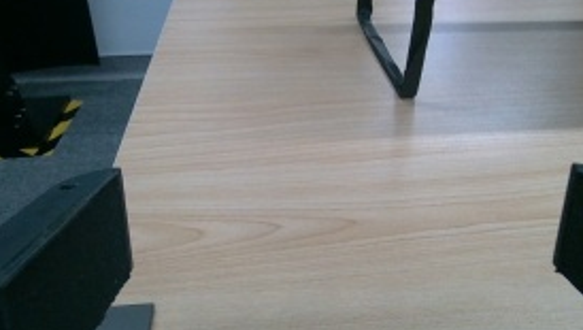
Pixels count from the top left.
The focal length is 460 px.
camera range to the point at [135, 205]: 25.0cm
the point at [137, 171] depth from viewpoint: 27.5cm
camera-to-point at [145, 203] distance: 25.1cm
depth to the point at [498, 250]: 22.3cm
sensor-to-point at [430, 290] distance: 20.3cm
